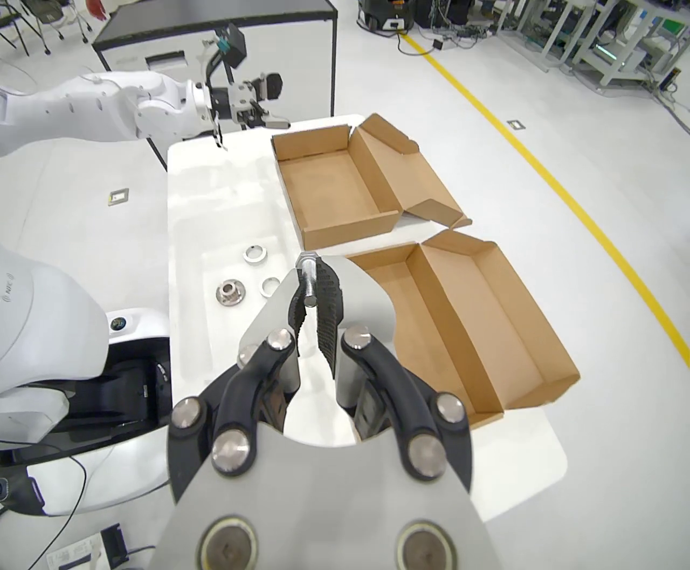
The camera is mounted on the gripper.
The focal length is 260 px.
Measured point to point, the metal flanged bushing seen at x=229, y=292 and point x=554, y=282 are 66 inches apart.
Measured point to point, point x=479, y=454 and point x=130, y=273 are 62 inches apart.
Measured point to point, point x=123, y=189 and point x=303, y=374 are 72 inches apart.
